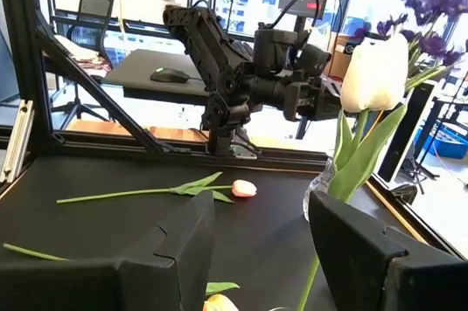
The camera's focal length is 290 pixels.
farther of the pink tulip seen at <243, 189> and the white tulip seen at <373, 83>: the pink tulip
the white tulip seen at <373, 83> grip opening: 0.034 m
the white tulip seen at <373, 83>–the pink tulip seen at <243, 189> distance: 0.393 m
